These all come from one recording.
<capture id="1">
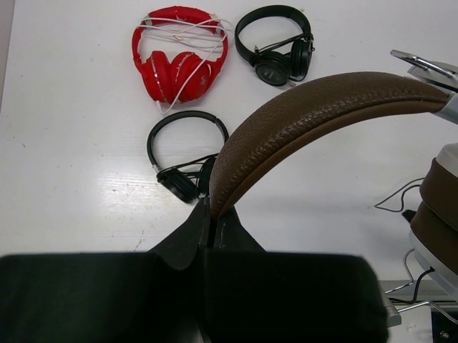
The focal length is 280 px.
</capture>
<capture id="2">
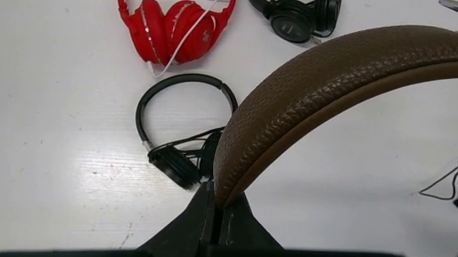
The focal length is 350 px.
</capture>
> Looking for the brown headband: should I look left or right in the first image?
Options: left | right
right
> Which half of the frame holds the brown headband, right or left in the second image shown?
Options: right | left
right
